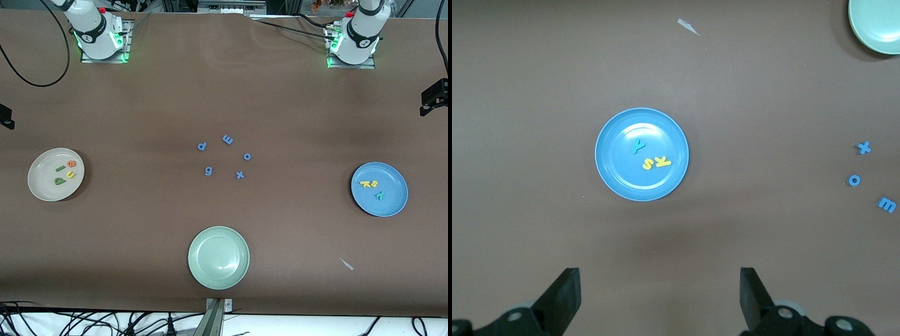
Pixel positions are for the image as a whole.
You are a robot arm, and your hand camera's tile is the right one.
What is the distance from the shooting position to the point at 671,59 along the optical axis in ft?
1.877

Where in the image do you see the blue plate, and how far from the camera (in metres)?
(615,179), 0.588 metres

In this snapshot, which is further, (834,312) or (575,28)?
(834,312)

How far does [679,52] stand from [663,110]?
126 millimetres

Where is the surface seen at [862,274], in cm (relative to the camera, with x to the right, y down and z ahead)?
(43.4, 24.4, 63.2)

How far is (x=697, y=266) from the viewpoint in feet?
2.047

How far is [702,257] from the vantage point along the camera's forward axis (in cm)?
62.2

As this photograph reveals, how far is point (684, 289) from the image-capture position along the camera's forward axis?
2.066 ft

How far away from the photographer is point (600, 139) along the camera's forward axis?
0.567 m

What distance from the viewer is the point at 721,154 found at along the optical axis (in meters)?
0.597

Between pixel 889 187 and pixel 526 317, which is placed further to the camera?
pixel 889 187

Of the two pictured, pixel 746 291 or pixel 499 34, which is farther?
pixel 499 34

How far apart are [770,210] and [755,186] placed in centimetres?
6.5

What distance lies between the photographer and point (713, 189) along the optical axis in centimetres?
60.5

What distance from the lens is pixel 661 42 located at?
22.35 inches

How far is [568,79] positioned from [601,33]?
0.118 metres

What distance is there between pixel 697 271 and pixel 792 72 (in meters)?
0.488

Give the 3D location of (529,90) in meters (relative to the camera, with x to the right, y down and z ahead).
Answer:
(-0.318, -0.172, 0.575)
